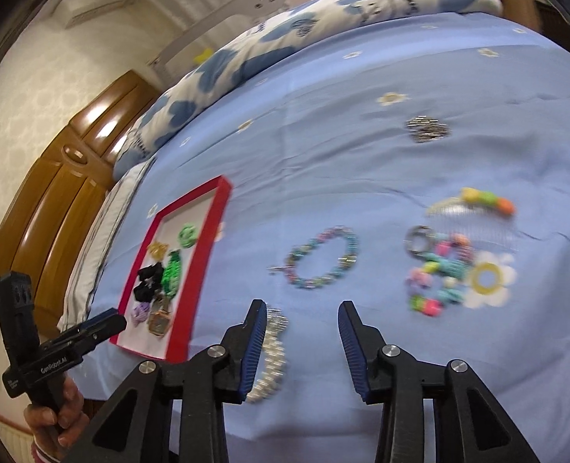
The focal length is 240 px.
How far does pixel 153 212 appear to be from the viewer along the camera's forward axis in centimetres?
54.6

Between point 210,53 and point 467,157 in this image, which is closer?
point 467,157

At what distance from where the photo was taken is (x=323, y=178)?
0.27 metres

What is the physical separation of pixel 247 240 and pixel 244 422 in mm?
198

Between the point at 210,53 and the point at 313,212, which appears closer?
the point at 313,212

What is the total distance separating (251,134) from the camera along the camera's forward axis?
454 mm

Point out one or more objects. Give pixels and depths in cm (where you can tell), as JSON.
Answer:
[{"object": "colourful bead keychain", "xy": [437, 274], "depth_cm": 14.4}, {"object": "pastel bead bracelet", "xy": [324, 264]}, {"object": "pearl bracelet", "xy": [273, 356]}, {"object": "comb clip", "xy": [475, 208], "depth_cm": 14.3}, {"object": "red-rimmed box", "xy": [220, 197], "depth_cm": 34.6}, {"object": "wooden headboard", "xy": [54, 181]}]

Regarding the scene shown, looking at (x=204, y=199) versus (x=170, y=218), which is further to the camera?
(x=170, y=218)

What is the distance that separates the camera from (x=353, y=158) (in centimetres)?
26.5

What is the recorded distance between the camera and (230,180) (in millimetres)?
394

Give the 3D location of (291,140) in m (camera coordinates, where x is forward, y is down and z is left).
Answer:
(0.358, -0.145, -0.010)

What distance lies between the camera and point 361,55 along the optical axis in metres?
0.44

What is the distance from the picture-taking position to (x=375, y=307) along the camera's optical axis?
158 mm

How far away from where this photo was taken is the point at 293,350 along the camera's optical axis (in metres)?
0.17

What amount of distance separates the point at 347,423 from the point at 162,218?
490mm

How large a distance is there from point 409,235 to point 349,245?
0.05m

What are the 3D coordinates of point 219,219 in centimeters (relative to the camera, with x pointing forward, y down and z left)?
(33.3, -1.7, 9.4)

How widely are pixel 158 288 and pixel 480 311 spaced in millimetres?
391
